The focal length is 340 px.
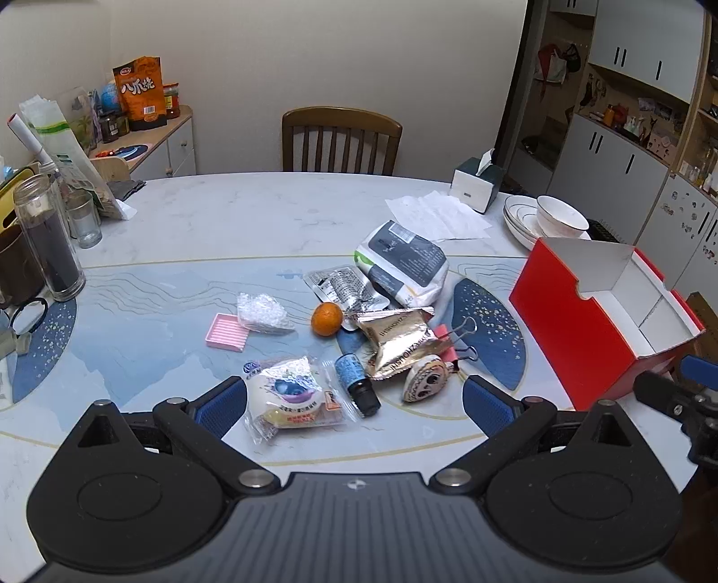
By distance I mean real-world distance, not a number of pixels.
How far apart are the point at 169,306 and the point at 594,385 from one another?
20.21 inches

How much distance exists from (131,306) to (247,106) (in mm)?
1039

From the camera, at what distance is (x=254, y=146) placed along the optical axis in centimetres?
120.3

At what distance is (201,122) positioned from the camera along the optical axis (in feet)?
3.551

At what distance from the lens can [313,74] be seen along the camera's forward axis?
1043 mm

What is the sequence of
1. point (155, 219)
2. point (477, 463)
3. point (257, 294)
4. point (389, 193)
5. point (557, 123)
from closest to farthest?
point (477, 463)
point (257, 294)
point (155, 219)
point (389, 193)
point (557, 123)

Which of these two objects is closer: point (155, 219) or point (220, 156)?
point (155, 219)

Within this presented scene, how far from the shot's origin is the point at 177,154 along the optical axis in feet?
3.087

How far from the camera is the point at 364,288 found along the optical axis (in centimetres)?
41.1

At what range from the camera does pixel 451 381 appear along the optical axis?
346mm

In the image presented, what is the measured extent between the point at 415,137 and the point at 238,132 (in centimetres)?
72.5

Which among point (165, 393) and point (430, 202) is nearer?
point (165, 393)

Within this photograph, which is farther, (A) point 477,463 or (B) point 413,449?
(B) point 413,449

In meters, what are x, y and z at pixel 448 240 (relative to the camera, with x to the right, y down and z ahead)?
(0.159, -0.101, 0.556)

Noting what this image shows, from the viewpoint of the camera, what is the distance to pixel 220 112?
107.2 centimetres

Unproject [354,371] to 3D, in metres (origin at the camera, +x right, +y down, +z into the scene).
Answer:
(-0.001, 0.069, 0.313)

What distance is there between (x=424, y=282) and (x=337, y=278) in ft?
0.357

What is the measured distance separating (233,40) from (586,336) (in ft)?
4.371

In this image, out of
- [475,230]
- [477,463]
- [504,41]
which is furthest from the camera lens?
[504,41]

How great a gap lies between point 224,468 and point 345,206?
22.68 inches

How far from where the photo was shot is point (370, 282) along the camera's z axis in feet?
1.358

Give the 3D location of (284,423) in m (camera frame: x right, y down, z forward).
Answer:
(-0.059, 0.104, 0.263)

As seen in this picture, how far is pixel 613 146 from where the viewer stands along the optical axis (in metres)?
1.644
